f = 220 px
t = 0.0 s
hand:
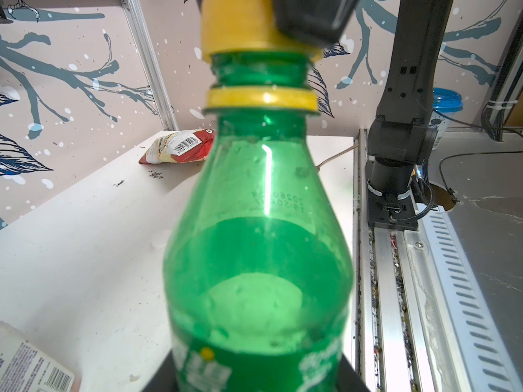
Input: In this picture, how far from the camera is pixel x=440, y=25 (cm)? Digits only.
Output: 24.2
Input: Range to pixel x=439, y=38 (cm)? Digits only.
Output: 25.0
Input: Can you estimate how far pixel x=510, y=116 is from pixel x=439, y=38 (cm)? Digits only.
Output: 54.3
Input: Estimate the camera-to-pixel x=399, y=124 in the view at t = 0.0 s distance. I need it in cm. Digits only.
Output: 32.1
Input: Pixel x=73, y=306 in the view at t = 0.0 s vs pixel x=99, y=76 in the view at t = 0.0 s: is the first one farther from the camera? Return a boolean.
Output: false
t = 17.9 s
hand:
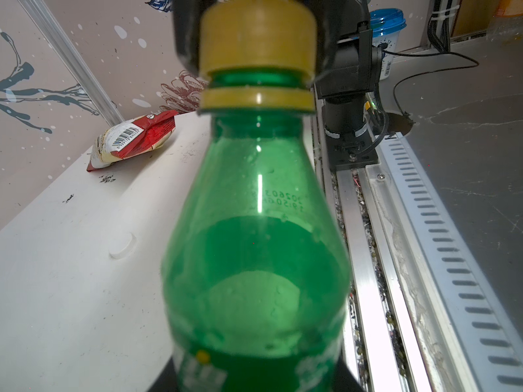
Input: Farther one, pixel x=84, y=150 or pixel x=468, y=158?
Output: pixel x=84, y=150
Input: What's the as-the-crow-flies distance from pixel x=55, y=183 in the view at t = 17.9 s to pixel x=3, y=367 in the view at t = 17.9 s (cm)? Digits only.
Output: 47.0
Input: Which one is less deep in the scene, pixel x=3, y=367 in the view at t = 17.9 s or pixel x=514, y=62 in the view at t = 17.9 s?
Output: pixel x=3, y=367 in the view at t = 17.9 s
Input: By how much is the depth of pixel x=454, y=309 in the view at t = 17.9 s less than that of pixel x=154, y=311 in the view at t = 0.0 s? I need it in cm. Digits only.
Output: 9.3
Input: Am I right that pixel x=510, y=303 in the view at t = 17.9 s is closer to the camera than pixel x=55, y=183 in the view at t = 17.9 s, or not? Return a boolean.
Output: true
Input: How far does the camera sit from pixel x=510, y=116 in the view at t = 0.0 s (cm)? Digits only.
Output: 57.4
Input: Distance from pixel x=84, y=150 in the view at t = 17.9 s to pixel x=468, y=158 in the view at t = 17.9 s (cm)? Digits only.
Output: 97.4
